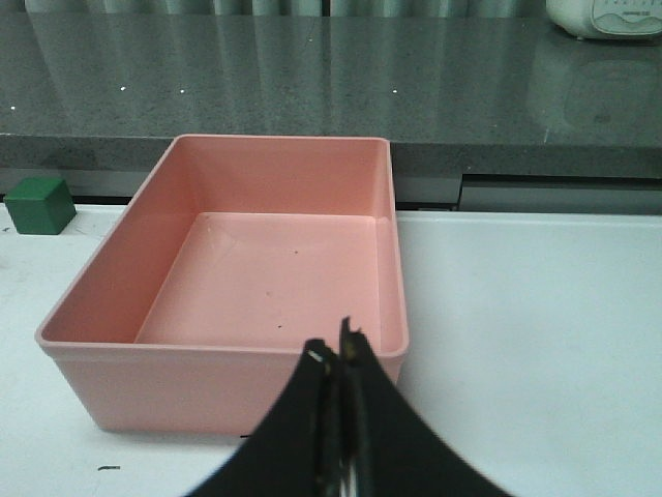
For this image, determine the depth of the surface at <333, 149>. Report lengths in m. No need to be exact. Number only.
0.57
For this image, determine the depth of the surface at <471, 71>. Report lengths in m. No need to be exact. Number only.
0.79
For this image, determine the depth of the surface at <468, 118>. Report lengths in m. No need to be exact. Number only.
0.64
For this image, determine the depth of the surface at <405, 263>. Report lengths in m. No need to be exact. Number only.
0.55
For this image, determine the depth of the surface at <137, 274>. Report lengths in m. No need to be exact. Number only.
0.46
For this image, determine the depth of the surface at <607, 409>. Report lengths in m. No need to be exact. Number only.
0.40
